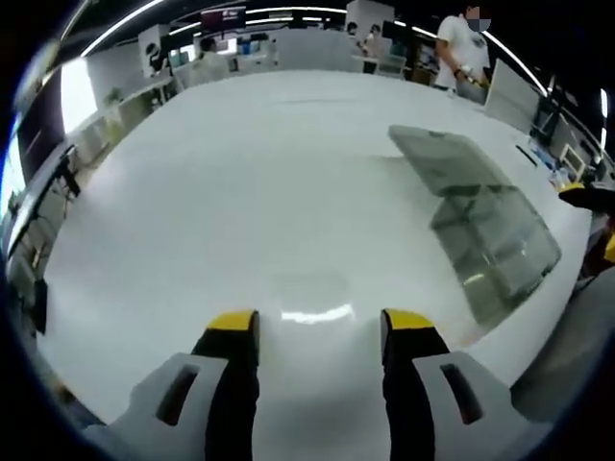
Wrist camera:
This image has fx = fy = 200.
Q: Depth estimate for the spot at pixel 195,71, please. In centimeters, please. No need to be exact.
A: Maybe 129 cm.
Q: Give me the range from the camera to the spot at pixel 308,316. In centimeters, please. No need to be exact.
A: Approximately 13 cm.
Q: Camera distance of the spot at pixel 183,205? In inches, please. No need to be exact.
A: Roughly 8 in from the viewpoint.
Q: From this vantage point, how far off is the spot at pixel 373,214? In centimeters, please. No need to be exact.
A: Close to 19 cm.
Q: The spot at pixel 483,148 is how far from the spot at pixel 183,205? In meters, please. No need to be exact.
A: Roughly 0.60 m in a straight line.
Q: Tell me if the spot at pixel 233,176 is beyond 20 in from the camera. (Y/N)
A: N
